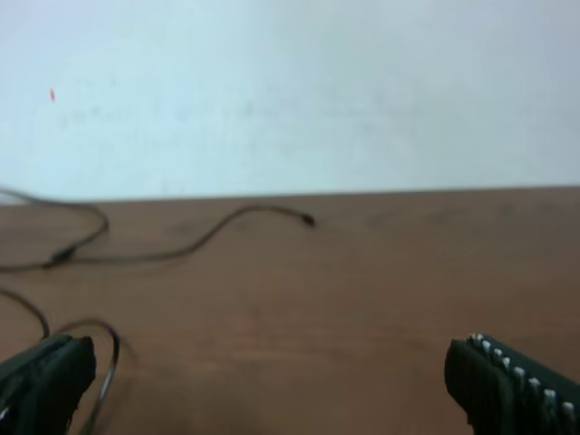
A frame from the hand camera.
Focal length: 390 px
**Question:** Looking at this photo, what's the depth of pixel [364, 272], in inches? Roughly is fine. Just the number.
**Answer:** 20

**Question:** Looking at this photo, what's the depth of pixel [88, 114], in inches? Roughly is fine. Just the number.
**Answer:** 22

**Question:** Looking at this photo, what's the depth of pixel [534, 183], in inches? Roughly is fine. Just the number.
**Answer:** 30

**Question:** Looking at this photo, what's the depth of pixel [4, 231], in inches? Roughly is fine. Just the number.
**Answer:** 21

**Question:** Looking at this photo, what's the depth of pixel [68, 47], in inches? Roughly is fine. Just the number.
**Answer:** 20

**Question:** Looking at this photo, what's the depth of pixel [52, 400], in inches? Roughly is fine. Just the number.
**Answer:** 3

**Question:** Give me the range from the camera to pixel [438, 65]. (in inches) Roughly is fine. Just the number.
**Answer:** 25

